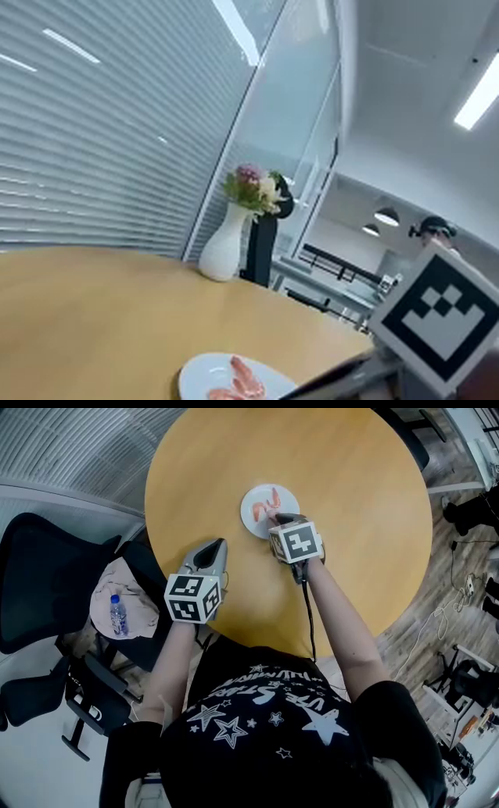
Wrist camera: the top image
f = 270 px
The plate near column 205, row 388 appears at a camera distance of 0.184 m.
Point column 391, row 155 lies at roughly 3.585 m from the camera.
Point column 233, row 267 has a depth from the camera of 0.666 m.
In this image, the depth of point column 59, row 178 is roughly 0.441 m.
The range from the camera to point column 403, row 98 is 3.245 m.
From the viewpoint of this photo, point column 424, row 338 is 0.127 m away.
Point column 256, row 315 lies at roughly 0.482 m from the camera.
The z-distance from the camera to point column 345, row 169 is 3.712 m.
